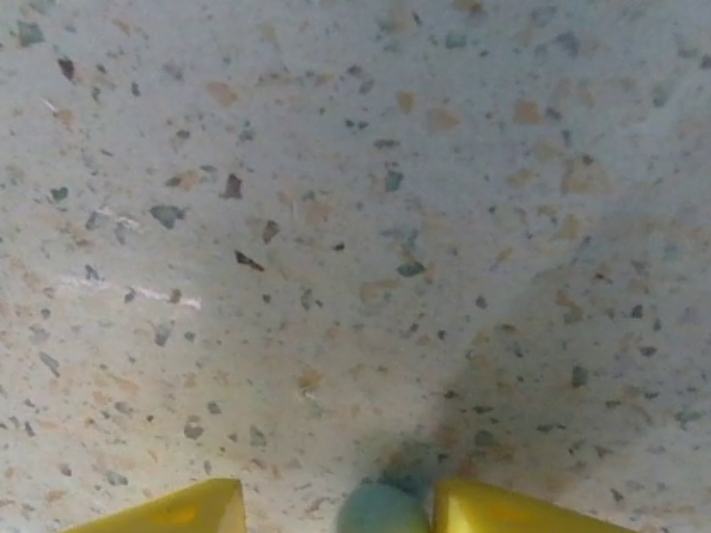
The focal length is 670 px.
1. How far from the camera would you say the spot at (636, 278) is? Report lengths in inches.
Approx. 3.2in.
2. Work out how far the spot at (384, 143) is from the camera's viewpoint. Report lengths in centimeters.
Approx. 7.7cm.
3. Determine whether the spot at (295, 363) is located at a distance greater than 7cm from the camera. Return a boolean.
True
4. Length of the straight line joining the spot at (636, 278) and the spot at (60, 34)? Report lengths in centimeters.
Approx. 7.4cm.
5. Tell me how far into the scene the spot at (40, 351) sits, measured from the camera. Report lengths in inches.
Approx. 3.8in.
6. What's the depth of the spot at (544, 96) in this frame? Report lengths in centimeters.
Approx. 7.3cm.
